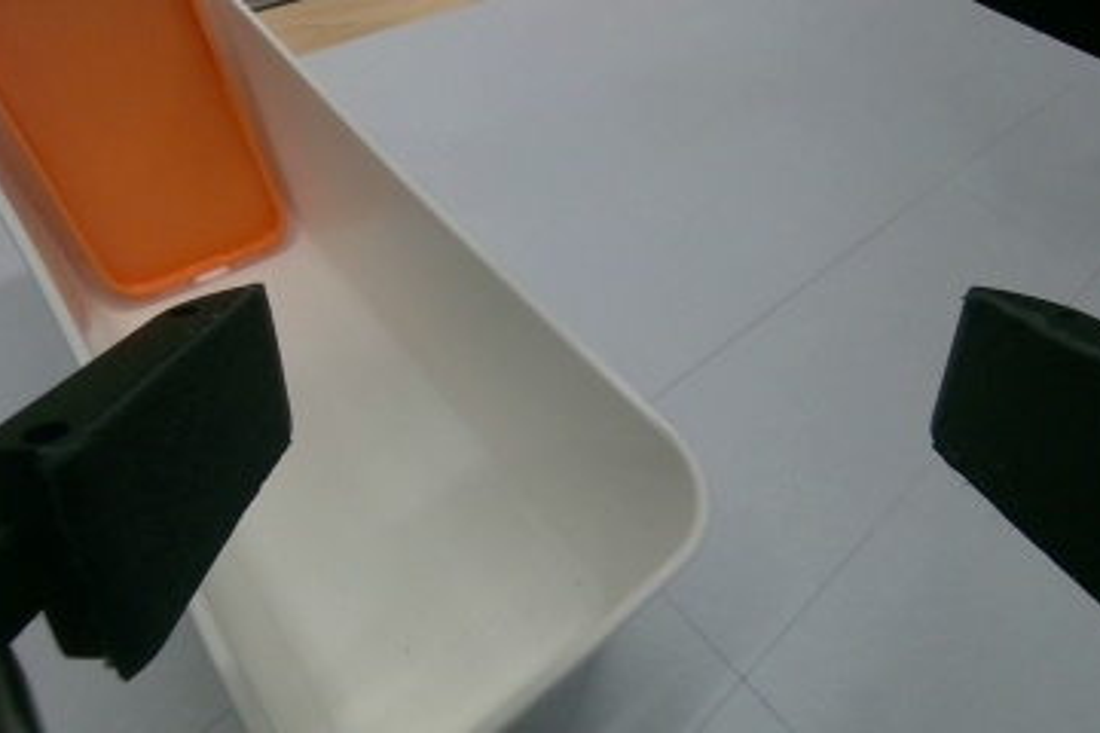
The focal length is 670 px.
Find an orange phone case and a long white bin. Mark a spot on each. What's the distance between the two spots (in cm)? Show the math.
Orange phone case: at (99, 68), depth: about 23.5 cm
Long white bin: at (475, 517), depth: about 22.9 cm
Offset in the image plane: about 20.9 cm
Depth offset = 23.5 - 22.9 = 0.6 cm
Total distance = sqrt(offset in the image plane^2 + depth offset^2) = sqrt(20.9^2 + 0.6^2) = 20.9 cm
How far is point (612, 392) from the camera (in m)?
0.155
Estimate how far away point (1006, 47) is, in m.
0.491
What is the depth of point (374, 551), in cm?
21.8
